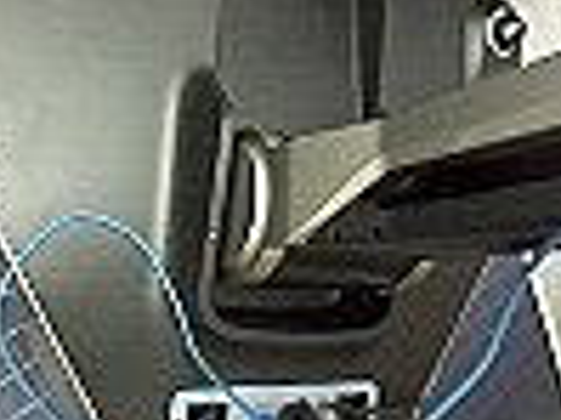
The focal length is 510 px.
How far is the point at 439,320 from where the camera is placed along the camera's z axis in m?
0.576

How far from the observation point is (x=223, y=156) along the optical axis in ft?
1.318

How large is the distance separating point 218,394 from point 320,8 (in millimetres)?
410

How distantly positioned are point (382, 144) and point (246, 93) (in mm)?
225

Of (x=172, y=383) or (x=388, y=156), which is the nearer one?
(x=388, y=156)

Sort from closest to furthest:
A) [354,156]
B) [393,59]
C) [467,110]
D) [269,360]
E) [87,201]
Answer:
[467,110], [354,156], [87,201], [269,360], [393,59]

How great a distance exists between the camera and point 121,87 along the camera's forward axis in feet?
1.320

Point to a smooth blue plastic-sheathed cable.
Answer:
[82, 218]

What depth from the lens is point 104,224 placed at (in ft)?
1.264

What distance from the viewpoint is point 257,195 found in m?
0.372

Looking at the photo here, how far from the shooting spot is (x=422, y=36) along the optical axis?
1.904 feet

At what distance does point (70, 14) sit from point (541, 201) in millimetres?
347

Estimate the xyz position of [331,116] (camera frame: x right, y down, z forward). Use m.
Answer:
(0.052, -0.098, 0.548)

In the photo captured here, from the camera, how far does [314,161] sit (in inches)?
13.53

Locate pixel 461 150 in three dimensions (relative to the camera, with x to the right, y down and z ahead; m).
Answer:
(0.090, -0.030, 0.271)

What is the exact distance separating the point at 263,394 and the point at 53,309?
20.3 cm

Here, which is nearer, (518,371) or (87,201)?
(87,201)

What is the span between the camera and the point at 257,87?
0.506m
